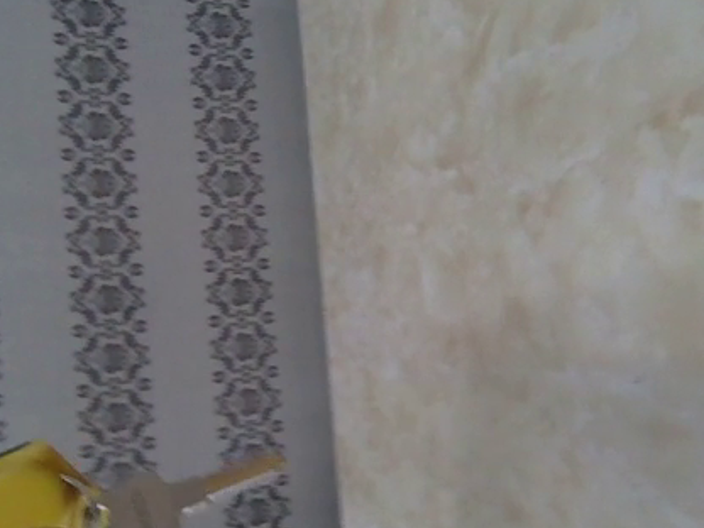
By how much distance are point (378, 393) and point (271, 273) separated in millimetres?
253

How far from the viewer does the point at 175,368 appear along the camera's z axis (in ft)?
2.307

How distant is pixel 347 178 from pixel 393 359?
0.171 m

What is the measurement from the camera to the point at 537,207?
0.324 meters

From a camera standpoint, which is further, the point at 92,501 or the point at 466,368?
the point at 466,368

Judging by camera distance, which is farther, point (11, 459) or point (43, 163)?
point (43, 163)

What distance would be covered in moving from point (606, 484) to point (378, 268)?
0.283 m

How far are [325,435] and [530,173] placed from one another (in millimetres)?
489

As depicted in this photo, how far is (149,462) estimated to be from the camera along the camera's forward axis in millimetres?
682

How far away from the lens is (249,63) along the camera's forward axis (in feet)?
2.545

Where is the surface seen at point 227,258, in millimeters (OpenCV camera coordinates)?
(-134, -6, 737)

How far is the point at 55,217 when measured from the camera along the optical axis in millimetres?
689

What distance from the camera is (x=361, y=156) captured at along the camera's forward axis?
0.554m

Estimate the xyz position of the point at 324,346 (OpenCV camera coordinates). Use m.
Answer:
(-0.031, 0.093, 0.755)

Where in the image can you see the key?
[180,493]

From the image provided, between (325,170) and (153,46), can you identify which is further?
(153,46)

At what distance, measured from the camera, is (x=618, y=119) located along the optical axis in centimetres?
26.8

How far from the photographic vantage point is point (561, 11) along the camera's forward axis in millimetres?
303
